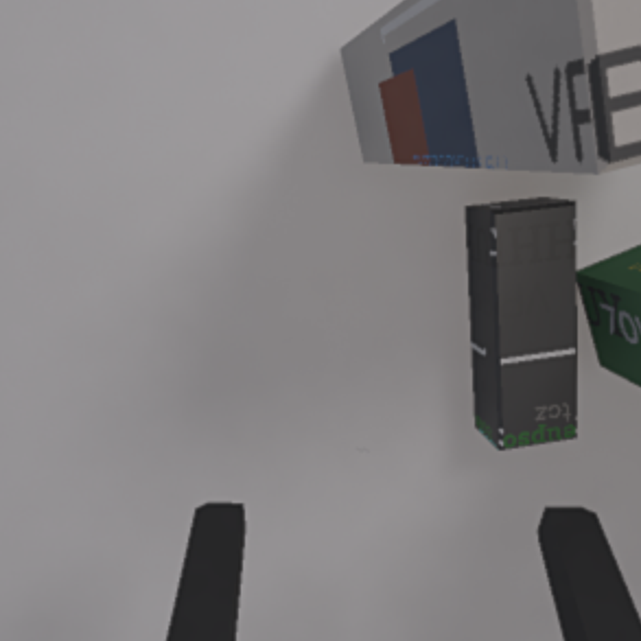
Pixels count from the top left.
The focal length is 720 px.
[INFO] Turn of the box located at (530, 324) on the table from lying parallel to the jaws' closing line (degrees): 84 degrees
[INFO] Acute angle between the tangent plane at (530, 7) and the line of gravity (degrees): 0 degrees
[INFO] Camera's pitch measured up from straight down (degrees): 16 degrees
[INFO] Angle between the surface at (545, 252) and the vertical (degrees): 90 degrees
